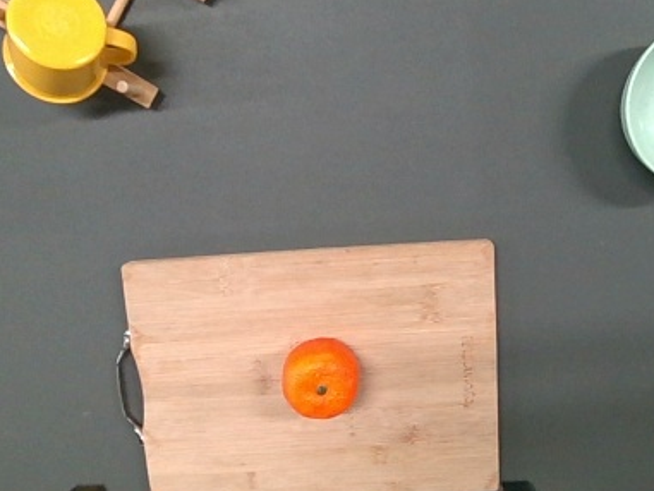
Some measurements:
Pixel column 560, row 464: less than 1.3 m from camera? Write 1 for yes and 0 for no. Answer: 1
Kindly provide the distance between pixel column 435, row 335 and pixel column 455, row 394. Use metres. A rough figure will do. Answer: 0.06
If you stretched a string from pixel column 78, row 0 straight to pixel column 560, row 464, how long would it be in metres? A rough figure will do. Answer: 0.57
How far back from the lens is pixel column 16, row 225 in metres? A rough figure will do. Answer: 0.61
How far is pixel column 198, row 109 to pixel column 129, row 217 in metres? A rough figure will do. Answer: 0.11
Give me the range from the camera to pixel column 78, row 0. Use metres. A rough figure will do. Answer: 0.49
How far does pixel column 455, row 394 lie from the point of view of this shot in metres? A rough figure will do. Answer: 0.60
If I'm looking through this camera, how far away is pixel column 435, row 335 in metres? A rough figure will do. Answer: 0.59
